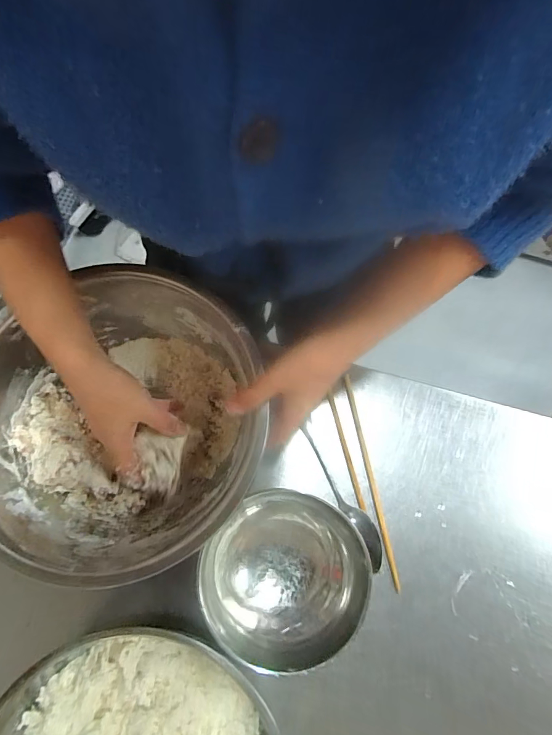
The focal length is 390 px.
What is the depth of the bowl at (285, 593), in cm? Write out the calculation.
Opposite edges: (281, 487), (281, 674)
Actual size ≈ 18.5 cm
Size in pixels = 674 − 487 = 187 px
Depth = focal length × actual size ÷ size in pixels = 390 × 18.5 ÷ 187 = 38.6 cm
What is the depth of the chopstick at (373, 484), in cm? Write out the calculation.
Opposite edges: (345, 374), (398, 592)
Actual size ≈ 25.3 cm
Size in pixels = √((398 − 345)² + (592 − 374)²) = 224 px
Depth = focal length × actual size ÷ size in pixels = 390 × 25.3 ÷ 224 = 44.0 cm
